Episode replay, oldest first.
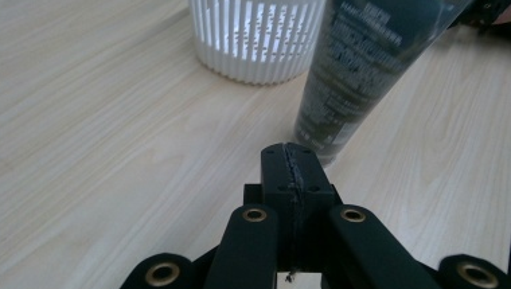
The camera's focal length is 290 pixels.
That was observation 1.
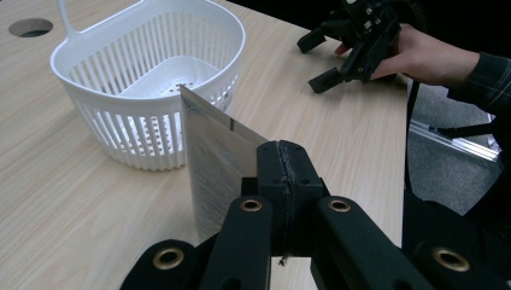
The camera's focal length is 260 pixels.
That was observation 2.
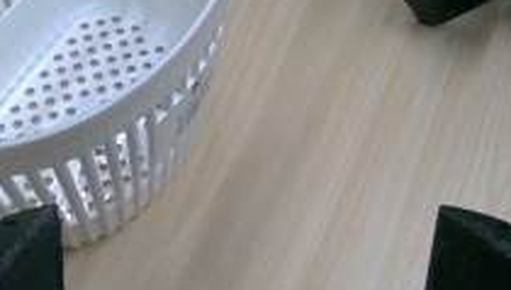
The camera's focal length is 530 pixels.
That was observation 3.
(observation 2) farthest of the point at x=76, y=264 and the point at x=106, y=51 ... point at x=106, y=51
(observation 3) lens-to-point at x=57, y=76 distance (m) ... 0.26
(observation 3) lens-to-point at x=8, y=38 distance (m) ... 0.24
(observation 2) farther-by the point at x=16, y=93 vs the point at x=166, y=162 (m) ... 0.04
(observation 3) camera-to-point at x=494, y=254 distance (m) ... 0.08
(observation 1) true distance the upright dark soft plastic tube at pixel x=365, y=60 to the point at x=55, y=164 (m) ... 0.21
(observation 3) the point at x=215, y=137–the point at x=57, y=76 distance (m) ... 0.08
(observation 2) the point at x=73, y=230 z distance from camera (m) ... 0.21
